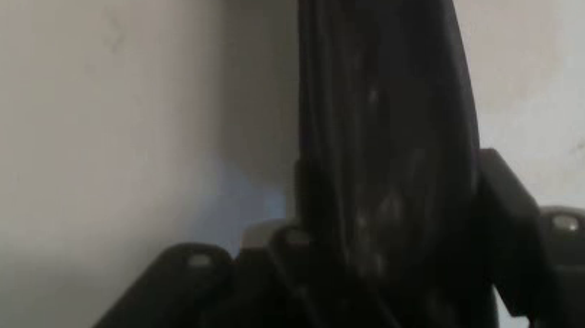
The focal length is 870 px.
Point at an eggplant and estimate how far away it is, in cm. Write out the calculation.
Position in the image: (389, 120)
Opposite edges: (299, 15), (451, 0)
Size in the image = sqrt((451 - 299)^2 + (15 - 0)^2) = 153 px
Real size: about 3.1 cm
Depth = focal length * real size / size in the image = 870 * 3.1 / 153 = 17.6 cm
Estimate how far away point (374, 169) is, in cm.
16.2
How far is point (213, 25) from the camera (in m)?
0.239
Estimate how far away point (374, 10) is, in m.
0.172
